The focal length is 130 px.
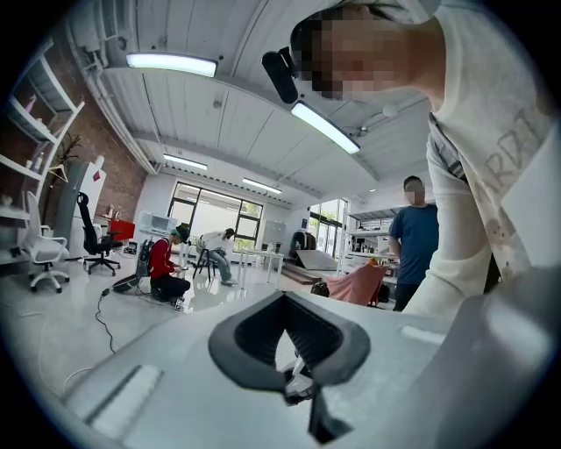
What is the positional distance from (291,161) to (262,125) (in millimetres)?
1135

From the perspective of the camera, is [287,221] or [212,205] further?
[287,221]

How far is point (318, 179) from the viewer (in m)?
3.500

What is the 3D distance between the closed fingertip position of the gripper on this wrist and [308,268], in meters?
4.513

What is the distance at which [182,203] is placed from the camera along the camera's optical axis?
13.727ft

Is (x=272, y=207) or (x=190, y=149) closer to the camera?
(x=190, y=149)

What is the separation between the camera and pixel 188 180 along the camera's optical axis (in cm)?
412.8

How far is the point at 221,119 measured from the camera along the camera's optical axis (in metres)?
1.859

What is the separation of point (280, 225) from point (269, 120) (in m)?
3.859

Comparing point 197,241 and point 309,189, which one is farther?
point 309,189

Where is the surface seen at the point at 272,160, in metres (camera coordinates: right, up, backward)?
(-0.234, 1.574, -2.972)

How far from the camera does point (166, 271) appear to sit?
1.204 m

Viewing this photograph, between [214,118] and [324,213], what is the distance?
5.650m

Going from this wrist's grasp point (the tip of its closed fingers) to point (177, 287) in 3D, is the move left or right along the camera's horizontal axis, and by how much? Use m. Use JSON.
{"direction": "left", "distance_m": 1.213}

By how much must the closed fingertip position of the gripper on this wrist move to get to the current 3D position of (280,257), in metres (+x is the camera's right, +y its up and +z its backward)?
(-0.047, -0.614, -2.598)

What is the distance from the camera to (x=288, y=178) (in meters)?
3.745

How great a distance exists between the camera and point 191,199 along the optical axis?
14.190ft

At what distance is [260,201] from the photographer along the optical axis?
5444mm

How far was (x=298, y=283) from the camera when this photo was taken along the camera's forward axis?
3267 millimetres

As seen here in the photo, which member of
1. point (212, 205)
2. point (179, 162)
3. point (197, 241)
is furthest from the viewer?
point (212, 205)

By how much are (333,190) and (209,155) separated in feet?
11.926

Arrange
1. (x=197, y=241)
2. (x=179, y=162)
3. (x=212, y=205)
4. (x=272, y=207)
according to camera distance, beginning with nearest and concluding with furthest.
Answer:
(x=197, y=241) < (x=179, y=162) < (x=212, y=205) < (x=272, y=207)

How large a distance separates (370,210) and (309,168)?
1.711 meters

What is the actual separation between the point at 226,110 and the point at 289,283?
3.861 metres

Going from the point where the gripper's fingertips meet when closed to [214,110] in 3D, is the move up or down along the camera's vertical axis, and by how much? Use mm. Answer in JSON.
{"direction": "up", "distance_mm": 1979}

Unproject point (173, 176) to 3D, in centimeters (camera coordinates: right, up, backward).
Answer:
(-387.4, 175.6, -380.9)

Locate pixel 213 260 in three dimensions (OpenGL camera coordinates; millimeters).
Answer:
(-1322, -668, -2342)
